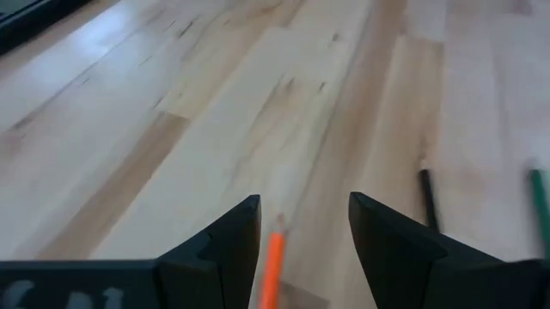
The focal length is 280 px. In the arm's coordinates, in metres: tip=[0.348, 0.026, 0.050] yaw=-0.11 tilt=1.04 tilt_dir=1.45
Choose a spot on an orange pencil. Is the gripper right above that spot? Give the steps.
Orange pencil: at (276, 250)
Spot straight below the gripper: (295, 258)
Error right in the image ~ -0.010 m
Error up in the image ~ 0.004 m
Image right, in the arm's axes = (cos(yaw), sin(yaw)) = (cos(-0.11), sin(-0.11)) = (0.994, -0.110)
Image up, in the arm's axes = (-sin(yaw), cos(yaw)) = (0.110, 0.994)
Move = error right * image right + error up * image up = -0.010 * (0.994, -0.110) + 0.004 * (0.110, 0.994) = (-0.010, 0.005) m
Goal = tip + move = (0.348, 0.026) + (-0.010, 0.005) = (0.338, 0.031) m
Distance to move = sqrt((-0.010)**2 + 0.005**2) = 0.011 m
Lined up (within 0.02 m)? 0.011 < 0.02, so yes
